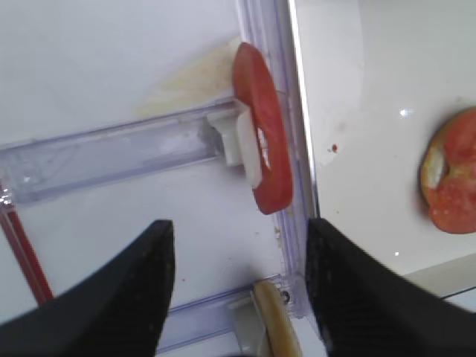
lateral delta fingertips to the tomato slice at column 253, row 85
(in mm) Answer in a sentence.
Compared with the fingertips, the tomato slice at column 253, row 85 sits off to the side by 7 mm to the right.
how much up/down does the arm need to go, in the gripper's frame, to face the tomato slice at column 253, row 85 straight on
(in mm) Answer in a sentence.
Measured in the wrist cam image, the tomato slice at column 253, row 85's vertical distance from the end effector's aim line is 40 mm up.
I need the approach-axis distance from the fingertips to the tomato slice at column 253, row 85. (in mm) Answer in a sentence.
The forward offset of the tomato slice at column 253, row 85 from the gripper's fingertips along the gripper's axis is 75 mm.
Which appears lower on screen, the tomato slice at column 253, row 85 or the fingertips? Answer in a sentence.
In the frame, the fingertips appear lower than the tomato slice at column 253, row 85.
